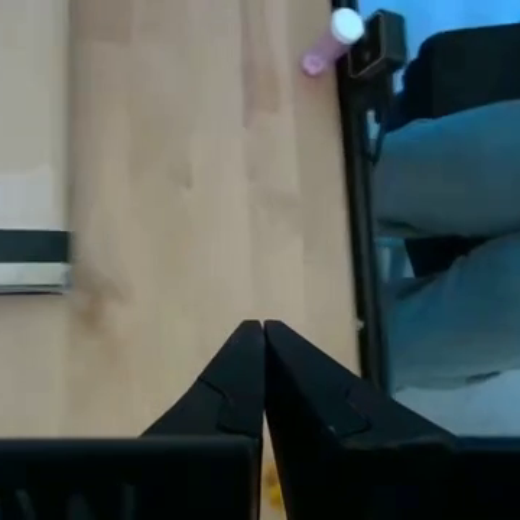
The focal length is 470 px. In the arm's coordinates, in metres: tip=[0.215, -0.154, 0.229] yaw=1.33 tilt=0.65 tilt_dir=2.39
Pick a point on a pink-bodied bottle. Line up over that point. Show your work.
Pink-bodied bottle: pixel (347, 26)
Going straight down, the gripper lands at: (112, 359)
Error right in the image ~ 0.161 m
Error up in the image ~ 0.256 m
Image right, in the arm's axes = (cos(yaw), sin(yaw)) = (cos(1.33), sin(1.33)) = (0.238, 0.971)
Image up, in the arm's axes = (-sin(yaw), cos(yaw)) = (-0.971, 0.238)
Move = error right * image right + error up * image up = 0.161 * (0.238, 0.971) + 0.256 * (-0.971, 0.238) = (-0.210, 0.217) m
New position = tip + move = (0.215, -0.154) + (-0.210, 0.217) = (0.005, 0.063) m
Distance to move = sqrt((-0.210)**2 + 0.217**2) = 0.302 m
Already lined up (within 0.02 m)? 0.302 >= 0.02, so no
